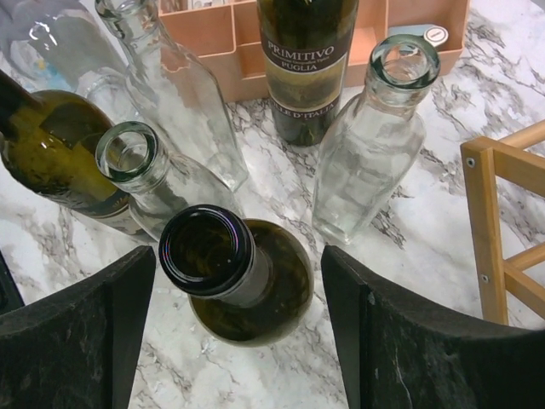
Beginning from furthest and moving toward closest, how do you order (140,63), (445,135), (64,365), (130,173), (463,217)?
(445,135), (463,217), (140,63), (130,173), (64,365)

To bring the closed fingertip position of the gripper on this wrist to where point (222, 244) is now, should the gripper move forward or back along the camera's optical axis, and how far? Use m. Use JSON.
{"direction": "back", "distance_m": 0.032}

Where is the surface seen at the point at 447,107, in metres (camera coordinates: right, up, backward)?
(0.200, 0.111, -0.434)

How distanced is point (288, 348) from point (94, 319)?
1.012 ft

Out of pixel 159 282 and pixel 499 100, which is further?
pixel 499 100

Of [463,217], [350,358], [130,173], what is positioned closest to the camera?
[350,358]

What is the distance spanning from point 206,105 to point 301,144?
0.179 m

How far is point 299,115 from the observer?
0.356m

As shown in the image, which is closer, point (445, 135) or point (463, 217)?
point (463, 217)

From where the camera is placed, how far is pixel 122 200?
28.6 cm

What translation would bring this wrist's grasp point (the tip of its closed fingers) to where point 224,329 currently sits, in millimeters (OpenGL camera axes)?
(-13, -47, -49)

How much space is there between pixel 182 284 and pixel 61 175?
0.173 meters

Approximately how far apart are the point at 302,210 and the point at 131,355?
30.5cm

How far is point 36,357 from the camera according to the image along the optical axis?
2.59 inches

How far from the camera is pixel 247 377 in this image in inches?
14.36

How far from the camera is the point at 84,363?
8.5 centimetres

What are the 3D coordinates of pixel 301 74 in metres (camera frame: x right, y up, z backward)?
(0.023, 0.103, -0.295)

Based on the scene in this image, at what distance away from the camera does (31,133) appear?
8.42 inches

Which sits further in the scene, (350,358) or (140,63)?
(140,63)

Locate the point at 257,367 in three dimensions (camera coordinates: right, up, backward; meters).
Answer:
(-0.015, -0.163, -0.367)

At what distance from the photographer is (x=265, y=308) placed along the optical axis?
0.623ft

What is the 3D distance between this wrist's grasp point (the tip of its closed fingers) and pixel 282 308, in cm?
6.2

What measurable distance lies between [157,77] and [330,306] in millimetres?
170

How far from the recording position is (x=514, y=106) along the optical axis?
0.428 metres

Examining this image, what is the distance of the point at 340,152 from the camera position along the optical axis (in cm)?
22.2

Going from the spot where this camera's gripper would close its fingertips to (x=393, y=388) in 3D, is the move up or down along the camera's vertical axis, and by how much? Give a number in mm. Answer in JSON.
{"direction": "down", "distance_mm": 19}

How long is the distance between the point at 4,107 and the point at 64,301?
16.3cm
